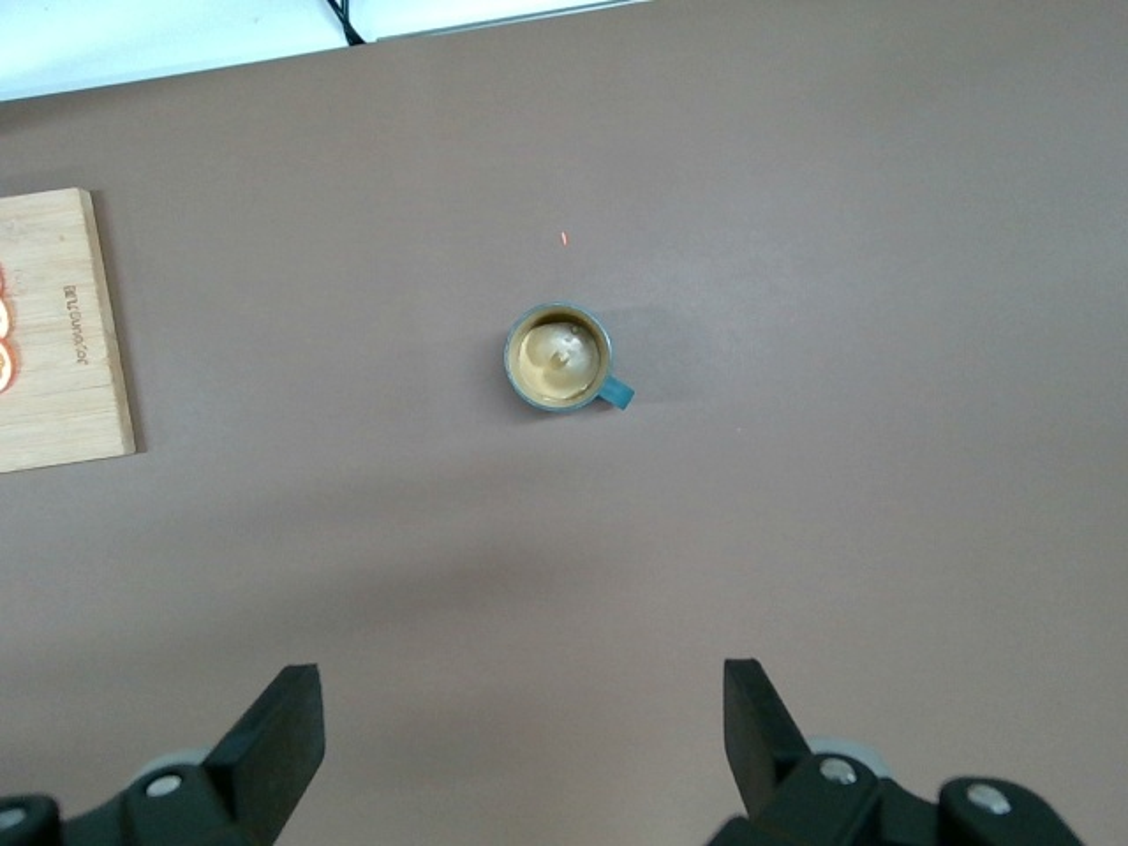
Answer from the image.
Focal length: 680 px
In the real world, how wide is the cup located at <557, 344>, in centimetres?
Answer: 9.1 centimetres
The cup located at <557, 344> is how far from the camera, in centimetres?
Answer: 60.4 centimetres
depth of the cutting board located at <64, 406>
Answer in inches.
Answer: 23.8 inches
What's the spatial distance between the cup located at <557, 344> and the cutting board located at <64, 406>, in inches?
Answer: 17.5 inches
